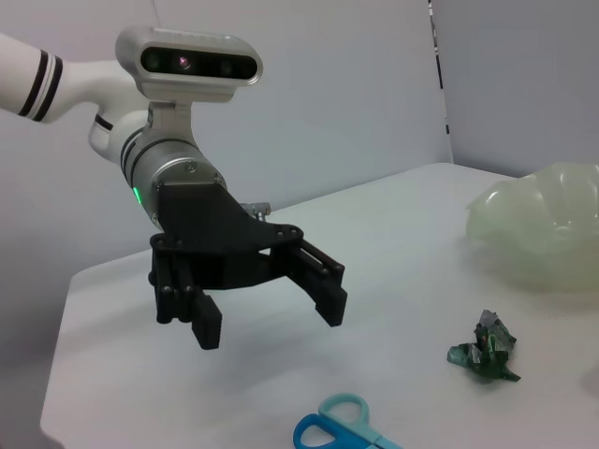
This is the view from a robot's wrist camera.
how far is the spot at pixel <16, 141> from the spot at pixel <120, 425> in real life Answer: 49.1 cm
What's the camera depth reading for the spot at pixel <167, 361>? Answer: 49.2 cm
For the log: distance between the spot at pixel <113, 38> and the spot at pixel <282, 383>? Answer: 56.0 cm
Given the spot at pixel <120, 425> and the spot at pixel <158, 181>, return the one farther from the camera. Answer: The spot at pixel <120, 425>
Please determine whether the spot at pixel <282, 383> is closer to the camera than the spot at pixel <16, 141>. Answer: Yep
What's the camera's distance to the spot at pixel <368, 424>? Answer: 35.8 cm
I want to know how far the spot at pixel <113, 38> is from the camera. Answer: 76.7 cm
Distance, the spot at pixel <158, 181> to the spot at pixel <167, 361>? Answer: 20.1 cm
